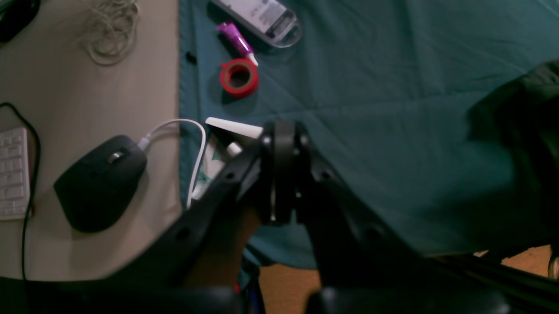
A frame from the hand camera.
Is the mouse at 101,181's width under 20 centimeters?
Yes.
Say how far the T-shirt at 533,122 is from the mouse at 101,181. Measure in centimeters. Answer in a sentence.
The vector from the T-shirt at 533,122 to the mouse at 101,181 has a length of 49.3 centimeters.
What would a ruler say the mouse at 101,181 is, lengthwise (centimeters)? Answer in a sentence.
The span of the mouse at 101,181 along its longest direction is 11.4 centimeters.
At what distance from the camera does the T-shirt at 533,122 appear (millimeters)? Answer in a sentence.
The z-distance from the camera to the T-shirt at 533,122 is 260 millimeters.
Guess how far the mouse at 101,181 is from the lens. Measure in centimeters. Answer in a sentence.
From the viewpoint of this photo, the mouse at 101,181 is 27.0 centimeters away.
